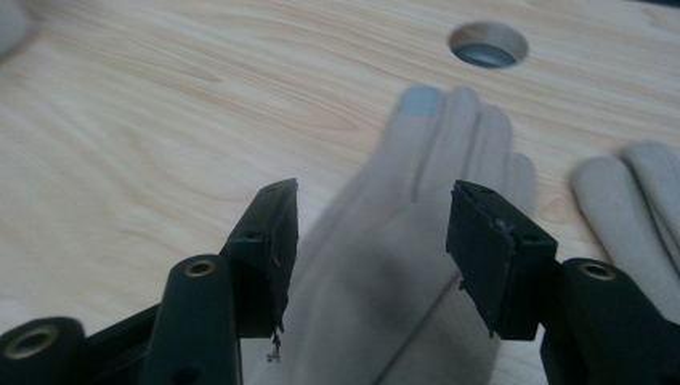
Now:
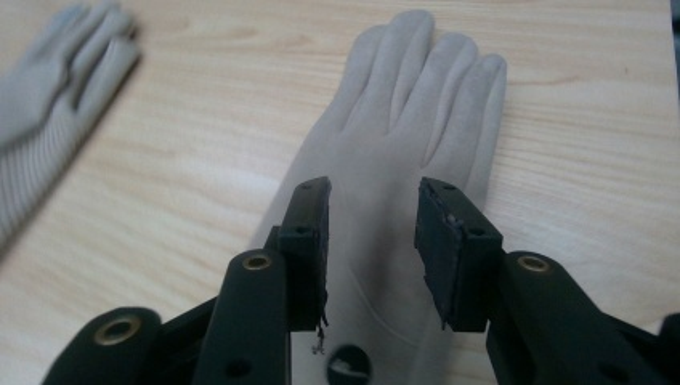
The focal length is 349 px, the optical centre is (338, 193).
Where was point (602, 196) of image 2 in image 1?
out of view
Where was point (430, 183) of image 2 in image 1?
on the gripper
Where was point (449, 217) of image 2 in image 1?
on the gripper
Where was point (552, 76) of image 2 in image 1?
out of view
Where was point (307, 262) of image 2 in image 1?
on the gripper
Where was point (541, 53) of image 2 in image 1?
out of view
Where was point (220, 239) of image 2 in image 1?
out of view
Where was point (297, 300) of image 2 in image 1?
on the gripper
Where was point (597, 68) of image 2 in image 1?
out of view
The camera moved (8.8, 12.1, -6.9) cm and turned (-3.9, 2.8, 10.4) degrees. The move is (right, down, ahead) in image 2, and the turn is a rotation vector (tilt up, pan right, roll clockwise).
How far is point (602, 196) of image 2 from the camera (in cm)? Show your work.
In image 1: out of view, so can't triangulate
Estimated depth ≈ 14.4 cm
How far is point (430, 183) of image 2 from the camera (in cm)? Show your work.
In image 1: it moves with the camera, so can't triangulate
Estimated depth ≈ 9.7 cm
